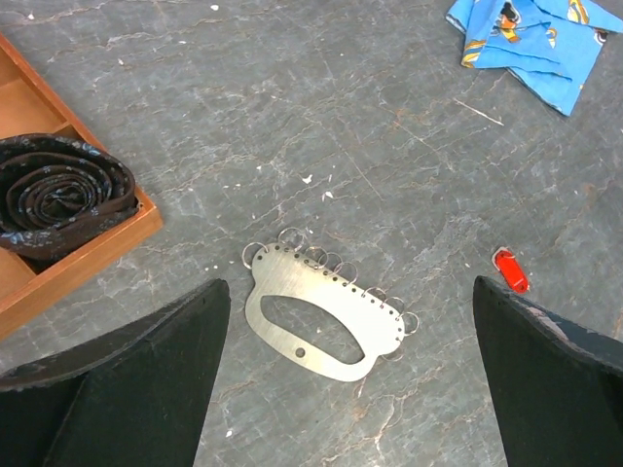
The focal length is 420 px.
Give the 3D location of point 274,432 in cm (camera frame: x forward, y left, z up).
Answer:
(33.9, 2.8, -15.9)

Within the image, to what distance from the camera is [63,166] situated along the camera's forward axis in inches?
12.57

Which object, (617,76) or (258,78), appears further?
(617,76)

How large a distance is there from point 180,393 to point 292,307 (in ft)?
0.86

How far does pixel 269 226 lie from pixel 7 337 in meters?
0.21

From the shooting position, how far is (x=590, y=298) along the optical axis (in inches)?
17.31

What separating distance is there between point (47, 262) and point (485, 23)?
49.4cm

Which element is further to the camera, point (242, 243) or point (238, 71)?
point (238, 71)

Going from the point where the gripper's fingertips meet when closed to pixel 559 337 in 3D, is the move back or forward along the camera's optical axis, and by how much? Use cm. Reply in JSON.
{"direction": "back", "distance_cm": 6.3}

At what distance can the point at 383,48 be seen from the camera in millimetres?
470

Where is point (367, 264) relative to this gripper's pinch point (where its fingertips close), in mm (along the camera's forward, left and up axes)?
(247, -40, -10)

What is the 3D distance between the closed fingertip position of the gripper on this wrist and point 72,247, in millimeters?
230

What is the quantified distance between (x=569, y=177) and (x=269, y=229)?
0.37 m

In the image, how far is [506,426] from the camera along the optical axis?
11.1cm

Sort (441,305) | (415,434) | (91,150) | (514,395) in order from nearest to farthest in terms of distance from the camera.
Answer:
(514,395), (91,150), (415,434), (441,305)

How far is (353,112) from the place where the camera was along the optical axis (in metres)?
0.44

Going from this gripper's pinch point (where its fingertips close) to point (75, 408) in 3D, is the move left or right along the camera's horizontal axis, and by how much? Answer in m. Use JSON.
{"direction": "left", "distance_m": 0.051}

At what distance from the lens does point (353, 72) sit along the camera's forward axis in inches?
17.78

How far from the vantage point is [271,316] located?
1.193 ft

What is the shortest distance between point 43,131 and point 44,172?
6.3 cm

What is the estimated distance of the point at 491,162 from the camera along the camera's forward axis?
1.509 ft

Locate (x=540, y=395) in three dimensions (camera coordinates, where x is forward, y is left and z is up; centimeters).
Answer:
(9.0, -5.2, -3.7)

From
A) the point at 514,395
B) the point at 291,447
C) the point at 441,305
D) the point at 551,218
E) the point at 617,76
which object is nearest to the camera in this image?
the point at 514,395

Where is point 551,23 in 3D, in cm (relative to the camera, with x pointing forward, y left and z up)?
(54.3, -33.0, 28.9)

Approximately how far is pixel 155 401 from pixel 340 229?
0.31m

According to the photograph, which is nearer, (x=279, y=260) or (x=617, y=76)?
(x=279, y=260)

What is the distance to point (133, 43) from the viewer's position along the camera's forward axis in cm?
40.6
